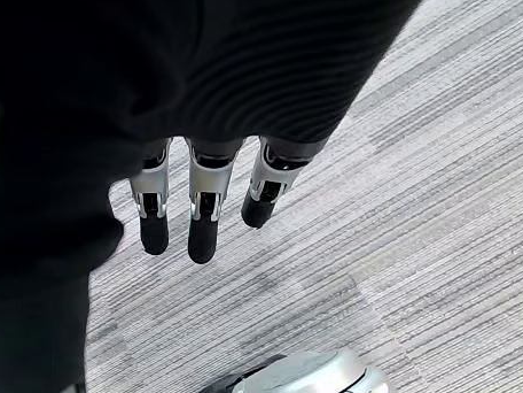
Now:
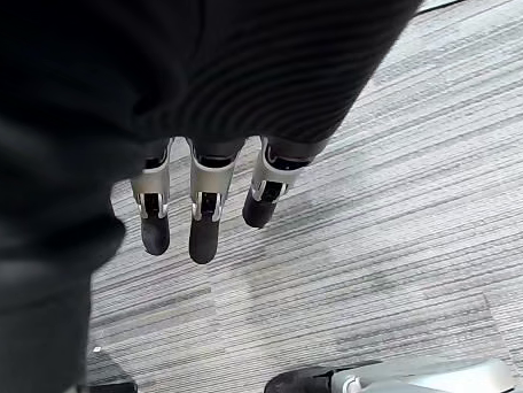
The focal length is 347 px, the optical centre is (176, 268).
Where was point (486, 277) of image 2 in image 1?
[347, 258]
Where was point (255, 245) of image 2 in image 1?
[150, 272]
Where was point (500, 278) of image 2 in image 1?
[358, 257]
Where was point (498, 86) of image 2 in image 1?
hidden
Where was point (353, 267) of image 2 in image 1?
[239, 273]
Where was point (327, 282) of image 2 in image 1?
[220, 292]
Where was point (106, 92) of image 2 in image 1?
on the gripper
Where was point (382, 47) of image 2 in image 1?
on the gripper
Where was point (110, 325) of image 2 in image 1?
hidden
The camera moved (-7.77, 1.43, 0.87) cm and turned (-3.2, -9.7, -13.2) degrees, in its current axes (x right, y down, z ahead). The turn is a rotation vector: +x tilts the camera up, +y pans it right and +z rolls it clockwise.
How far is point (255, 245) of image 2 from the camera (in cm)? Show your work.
In image 1: (150, 272)
Lens distortion: small
Without the rotation = (150, 272) rotated by (3.2, 9.7, 13.2) degrees = (210, 253)
Disparity in x = 210 - 255 = -45 px
Pixels from centre = 210 - 176 = 34 px
Depth = (focal length × move right - pixels from centre × move ahead) / disparity = (347 × (-7.77) - 34 × 0.87) / (-45) = (-2696.19 - 29.58) / (-45) = -2725.77 / (-45) = 60.6 cm
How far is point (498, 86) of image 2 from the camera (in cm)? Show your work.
In image 1: hidden, so can't triangulate
Depth by eye ≈ 51.8 cm
